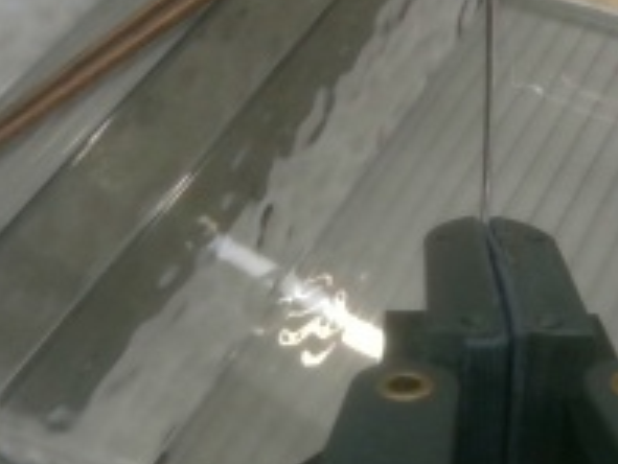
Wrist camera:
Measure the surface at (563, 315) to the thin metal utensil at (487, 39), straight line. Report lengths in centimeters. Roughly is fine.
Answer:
around 24 cm
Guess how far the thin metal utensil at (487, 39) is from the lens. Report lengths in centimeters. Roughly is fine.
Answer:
around 29 cm
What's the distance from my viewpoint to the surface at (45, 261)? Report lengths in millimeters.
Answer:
around 216 mm
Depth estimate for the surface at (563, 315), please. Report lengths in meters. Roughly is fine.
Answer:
around 0.08 m
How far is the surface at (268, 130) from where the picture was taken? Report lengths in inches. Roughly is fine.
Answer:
around 9 in
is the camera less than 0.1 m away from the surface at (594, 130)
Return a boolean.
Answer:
false
